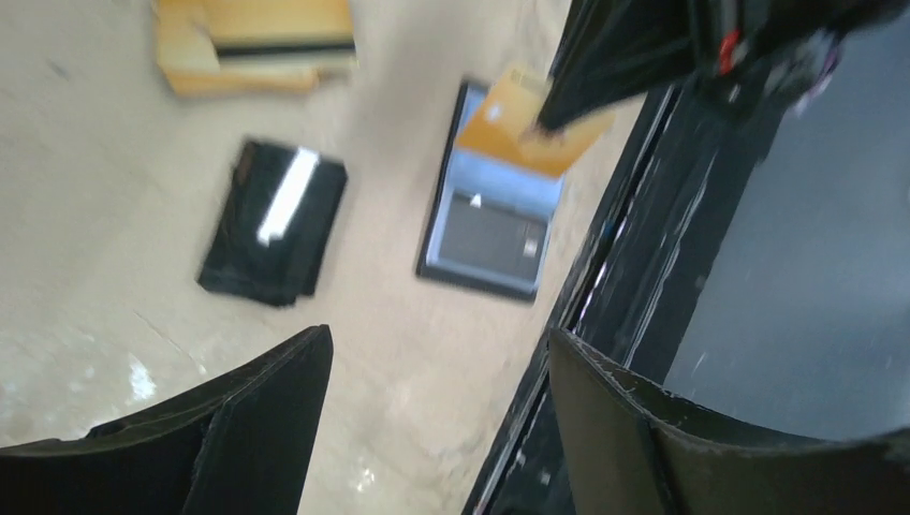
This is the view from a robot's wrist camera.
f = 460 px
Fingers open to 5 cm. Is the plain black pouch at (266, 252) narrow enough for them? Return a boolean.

False

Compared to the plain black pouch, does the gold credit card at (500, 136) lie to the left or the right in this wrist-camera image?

right

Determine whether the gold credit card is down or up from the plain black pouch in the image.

up

